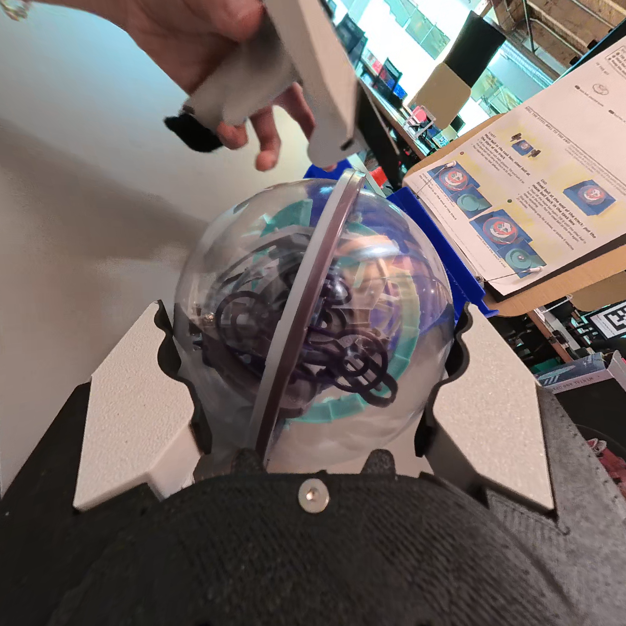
Prompt: Compared with the surface at (93,315), is the instruction sheet at (542,186) farther from the camera? Yes or no?
Response: Yes.

Prompt: Check whether the small steel ball at (207,318) lies at a greater depth than the surface at (542,391). Yes or no?
Response: Yes.

Prompt: How far does the instruction sheet at (542,186) sit from the maze ball at (315,321), in cm?
Response: 55.3

Prompt: Along the viewing direction, how far away is the maze ball at (315,321), in cm?
Response: 9.1

Prompt: the depth at the surface at (423,265), in cm?
Response: 10.9

